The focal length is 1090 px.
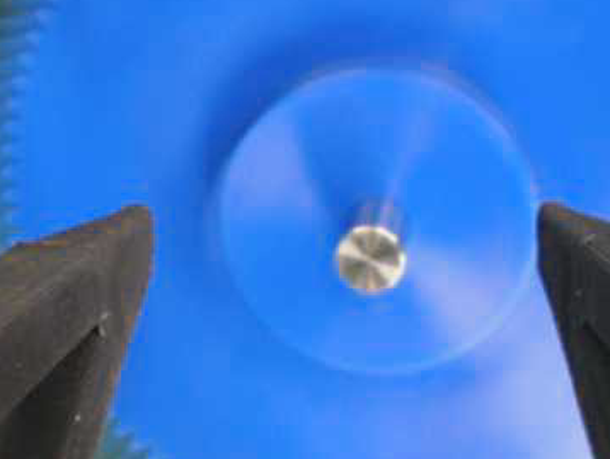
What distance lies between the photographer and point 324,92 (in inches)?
7.69

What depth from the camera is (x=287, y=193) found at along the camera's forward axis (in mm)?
200

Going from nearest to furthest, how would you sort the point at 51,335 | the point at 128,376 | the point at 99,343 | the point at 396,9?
the point at 51,335 → the point at 99,343 → the point at 396,9 → the point at 128,376

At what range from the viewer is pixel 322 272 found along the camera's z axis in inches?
7.99

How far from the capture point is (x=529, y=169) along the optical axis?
0.197 m

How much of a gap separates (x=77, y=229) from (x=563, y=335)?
0.222ft

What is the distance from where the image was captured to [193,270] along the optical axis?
214 millimetres

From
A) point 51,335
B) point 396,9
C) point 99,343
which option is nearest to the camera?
point 51,335

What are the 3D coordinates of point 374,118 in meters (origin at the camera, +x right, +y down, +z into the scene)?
(0.012, -0.020, 0.194)

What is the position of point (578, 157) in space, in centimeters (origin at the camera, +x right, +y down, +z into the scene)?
(5.1, -1.3, 19.8)

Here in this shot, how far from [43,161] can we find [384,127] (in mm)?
68

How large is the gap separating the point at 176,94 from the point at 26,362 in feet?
0.312

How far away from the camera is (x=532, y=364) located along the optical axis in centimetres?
21.2

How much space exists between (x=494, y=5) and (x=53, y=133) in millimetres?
87

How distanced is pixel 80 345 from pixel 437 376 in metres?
0.092

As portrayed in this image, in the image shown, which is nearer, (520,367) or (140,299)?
(140,299)

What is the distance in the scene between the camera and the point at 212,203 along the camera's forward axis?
20.9cm

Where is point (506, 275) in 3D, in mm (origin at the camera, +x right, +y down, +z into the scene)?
(38, 9, 201)

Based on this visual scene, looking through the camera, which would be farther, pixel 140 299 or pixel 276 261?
pixel 276 261

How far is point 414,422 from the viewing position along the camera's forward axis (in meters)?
0.220

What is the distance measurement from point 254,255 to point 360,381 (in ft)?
0.115

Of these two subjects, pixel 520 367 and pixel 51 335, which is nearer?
pixel 51 335

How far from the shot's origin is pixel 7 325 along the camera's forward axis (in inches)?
4.45
